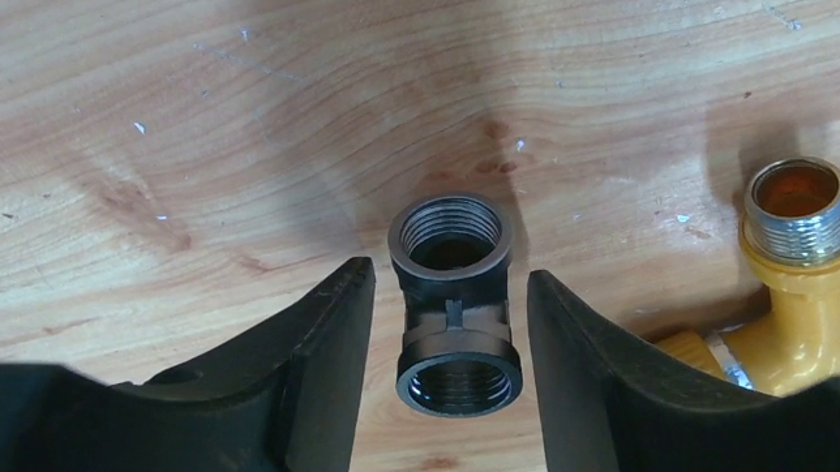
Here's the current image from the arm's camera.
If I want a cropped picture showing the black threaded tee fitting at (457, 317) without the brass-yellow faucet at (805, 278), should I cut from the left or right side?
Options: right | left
right
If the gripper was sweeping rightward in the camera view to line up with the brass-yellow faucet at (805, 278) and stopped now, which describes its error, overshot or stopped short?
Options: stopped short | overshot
stopped short
